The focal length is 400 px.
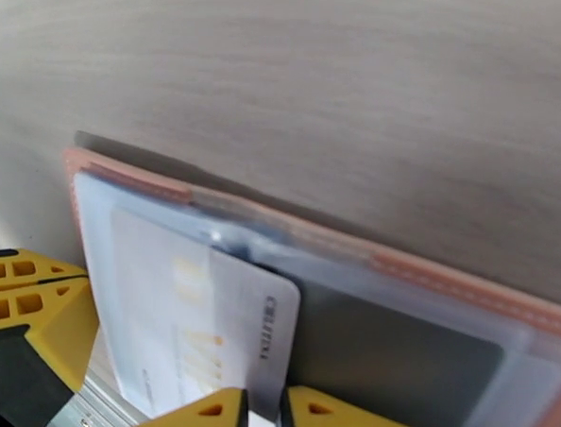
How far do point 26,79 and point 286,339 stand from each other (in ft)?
0.45

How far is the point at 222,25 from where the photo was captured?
73 millimetres

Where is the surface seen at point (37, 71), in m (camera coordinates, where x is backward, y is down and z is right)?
(-0.120, -0.053, -0.091)

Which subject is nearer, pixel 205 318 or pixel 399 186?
pixel 399 186

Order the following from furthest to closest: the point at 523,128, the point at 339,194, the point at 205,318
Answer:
1. the point at 205,318
2. the point at 339,194
3. the point at 523,128

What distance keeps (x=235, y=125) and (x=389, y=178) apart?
3.3cm

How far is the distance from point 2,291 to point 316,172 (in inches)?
4.84

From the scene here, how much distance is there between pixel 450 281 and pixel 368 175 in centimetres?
2.4

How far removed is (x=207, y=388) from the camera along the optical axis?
0.11 meters

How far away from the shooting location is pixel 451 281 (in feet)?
0.21

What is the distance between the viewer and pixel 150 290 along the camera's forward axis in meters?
0.11

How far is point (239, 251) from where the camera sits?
8.5 centimetres

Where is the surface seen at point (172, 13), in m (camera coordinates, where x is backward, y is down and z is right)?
(-0.078, -0.045, -0.024)

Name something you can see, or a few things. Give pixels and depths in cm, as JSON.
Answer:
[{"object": "pink card holder", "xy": [481, 292], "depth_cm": 6.3}, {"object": "white card", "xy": [190, 332], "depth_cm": 10.2}]

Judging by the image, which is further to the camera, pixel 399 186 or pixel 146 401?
pixel 146 401

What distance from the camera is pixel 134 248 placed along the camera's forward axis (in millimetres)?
104

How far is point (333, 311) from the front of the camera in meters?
0.08

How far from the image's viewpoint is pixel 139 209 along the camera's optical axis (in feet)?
0.32
